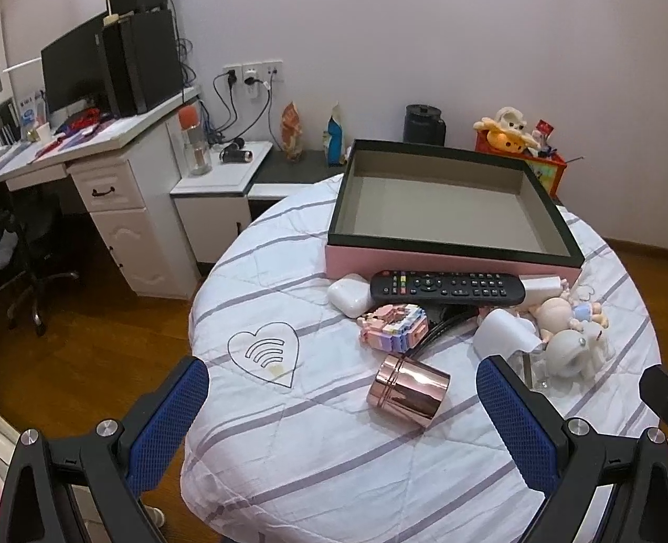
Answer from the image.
Question: what depth is the round table at (348, 487) at
Reply in plain English.
Answer: From where the picture was taken, the round table at (348, 487) is about 19 cm away.

Question: What depth does the camera see pixel (269, 102) at? Reply in plain English.
Answer: The camera is separated from pixel (269, 102) by 114 cm.

Question: Depth comparison between pixel (564, 175) and pixel (372, 462): which is farther? Reply in plain English.
Answer: Out of pixel (564, 175) and pixel (372, 462), the one further from the camera is pixel (564, 175).

Question: Not the pixel distance, the real one: how far is the round table at (348, 487) from pixel (478, 114)? Reply in plain English.
Answer: The vector from the round table at (348, 487) to pixel (478, 114) has a length of 130 cm.

Question: How far off is pixel (478, 114) from whoever took this picture? Reply in plain English.
Answer: The camera's distance to pixel (478, 114) comes out to 108 cm.

Question: Report the depth value at pixel (506, 351). Reply in plain English.
Answer: From the lens, pixel (506, 351) is about 24 cm away.

Question: Between pixel (157, 42) and pixel (305, 77), which is further from where the shot was taken? Reply in plain English.
Answer: Measured from the camera, the farther of pixel (305, 77) and pixel (157, 42) is pixel (305, 77).

